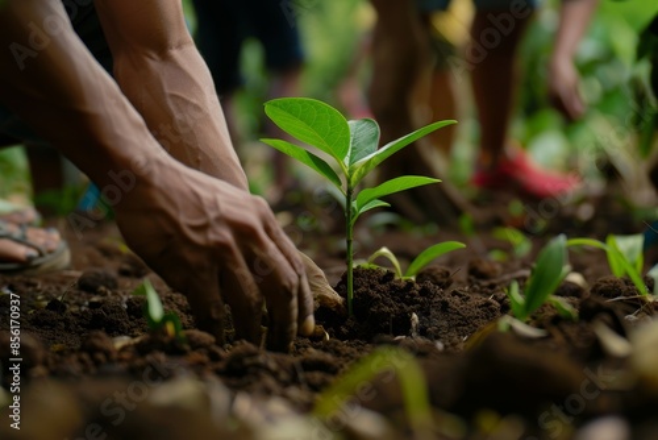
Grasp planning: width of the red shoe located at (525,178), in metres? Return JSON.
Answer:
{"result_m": 0.09}
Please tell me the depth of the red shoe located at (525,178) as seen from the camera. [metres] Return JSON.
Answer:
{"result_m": 3.22}
